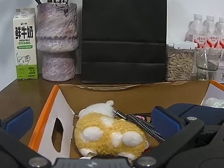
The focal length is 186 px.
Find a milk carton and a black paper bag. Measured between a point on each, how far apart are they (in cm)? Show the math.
Milk carton: at (25, 50), depth ≈ 57.1 cm
Black paper bag: at (124, 30), depth ≈ 53.2 cm
Offset across the image ≈ 31.5 cm
Depth offset = 57.1 − 53.2 = 3.9 cm
Distance = √(offset across the image² + depth offset²) = √(31.5² + 3.9²) = 31.7 cm
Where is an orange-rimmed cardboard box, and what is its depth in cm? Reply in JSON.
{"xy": [44, 119], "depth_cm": 21.7}
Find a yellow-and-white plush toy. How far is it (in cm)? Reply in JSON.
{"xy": [109, 131], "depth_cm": 22.8}
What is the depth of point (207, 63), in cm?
53.4
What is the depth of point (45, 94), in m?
0.474
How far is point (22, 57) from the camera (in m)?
0.573
